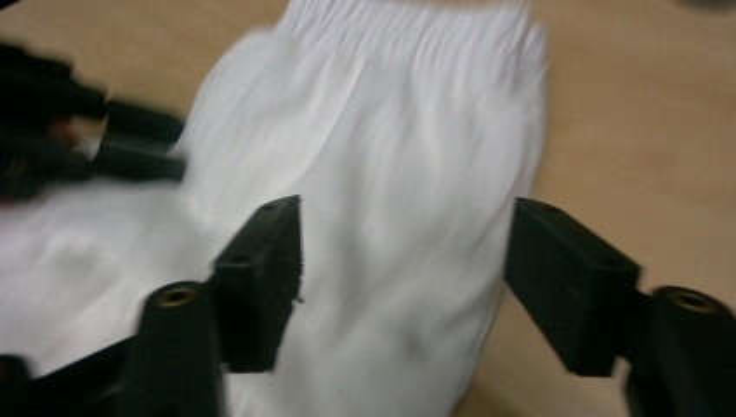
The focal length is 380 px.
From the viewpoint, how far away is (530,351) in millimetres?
147

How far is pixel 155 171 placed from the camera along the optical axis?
0.207 metres

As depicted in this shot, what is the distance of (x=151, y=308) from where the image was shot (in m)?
0.064

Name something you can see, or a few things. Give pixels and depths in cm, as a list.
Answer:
- gathered waistband [408, 21]: 27.4 cm

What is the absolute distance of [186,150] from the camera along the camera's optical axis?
227mm

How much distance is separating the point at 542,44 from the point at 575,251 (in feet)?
0.715

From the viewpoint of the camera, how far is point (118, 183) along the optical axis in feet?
0.678

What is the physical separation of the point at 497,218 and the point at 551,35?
0.499 ft

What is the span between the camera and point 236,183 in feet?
0.678

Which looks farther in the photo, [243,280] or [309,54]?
[309,54]

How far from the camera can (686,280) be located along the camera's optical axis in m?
0.150

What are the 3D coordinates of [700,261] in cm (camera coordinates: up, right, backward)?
(-2.2, 13.6, -15.3)

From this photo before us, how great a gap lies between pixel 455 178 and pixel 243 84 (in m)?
0.157

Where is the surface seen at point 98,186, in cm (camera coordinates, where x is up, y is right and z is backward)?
(1.2, -14.7, -20.4)

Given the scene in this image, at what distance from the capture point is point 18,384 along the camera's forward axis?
0.056m

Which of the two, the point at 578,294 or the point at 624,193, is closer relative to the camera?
the point at 578,294

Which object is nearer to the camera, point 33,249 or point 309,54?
point 33,249

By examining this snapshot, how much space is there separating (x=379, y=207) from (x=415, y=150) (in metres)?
0.041
